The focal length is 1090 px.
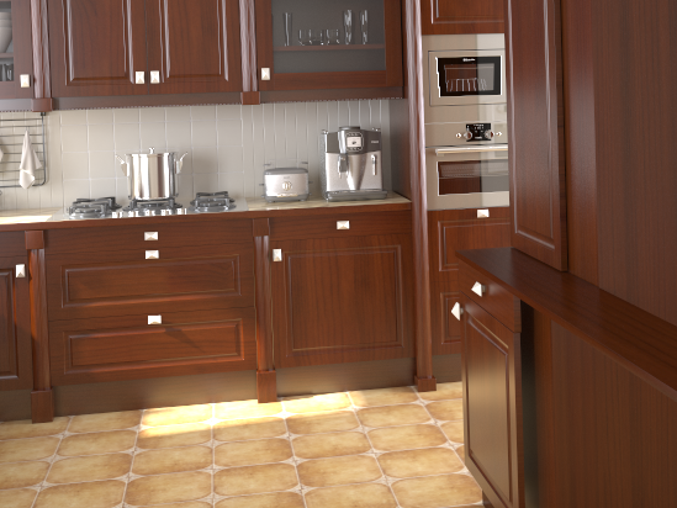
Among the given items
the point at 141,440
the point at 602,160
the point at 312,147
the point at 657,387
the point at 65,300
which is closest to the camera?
the point at 657,387

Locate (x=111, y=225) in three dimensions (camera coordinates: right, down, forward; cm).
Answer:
(-92, -12, 455)

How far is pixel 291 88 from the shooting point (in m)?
4.71

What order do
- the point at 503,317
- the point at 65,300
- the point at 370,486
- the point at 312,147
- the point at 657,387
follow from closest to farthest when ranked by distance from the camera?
the point at 657,387
the point at 503,317
the point at 370,486
the point at 65,300
the point at 312,147

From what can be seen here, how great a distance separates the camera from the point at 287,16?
15.3 feet

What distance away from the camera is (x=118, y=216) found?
181 inches

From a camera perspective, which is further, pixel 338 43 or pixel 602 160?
pixel 338 43

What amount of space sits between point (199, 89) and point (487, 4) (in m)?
1.30

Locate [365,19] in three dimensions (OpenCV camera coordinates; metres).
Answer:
(0.12, -1.03, 4.70)

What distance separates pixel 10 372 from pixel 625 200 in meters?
2.91

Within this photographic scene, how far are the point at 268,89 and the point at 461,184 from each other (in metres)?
0.94

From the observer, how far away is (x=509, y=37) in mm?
3222

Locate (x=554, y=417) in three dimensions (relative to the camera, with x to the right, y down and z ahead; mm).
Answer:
(528, 397, 2693)

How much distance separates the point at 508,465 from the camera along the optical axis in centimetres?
291

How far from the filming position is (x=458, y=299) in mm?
4807

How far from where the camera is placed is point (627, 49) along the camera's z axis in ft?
8.48

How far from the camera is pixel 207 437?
4.32m

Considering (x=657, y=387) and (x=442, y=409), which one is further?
(x=442, y=409)

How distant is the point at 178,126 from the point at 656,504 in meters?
3.08

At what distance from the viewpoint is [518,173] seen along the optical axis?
3226 millimetres

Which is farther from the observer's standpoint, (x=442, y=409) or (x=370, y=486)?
(x=442, y=409)

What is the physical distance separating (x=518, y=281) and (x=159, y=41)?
2.40 m

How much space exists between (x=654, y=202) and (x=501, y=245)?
2.15 m
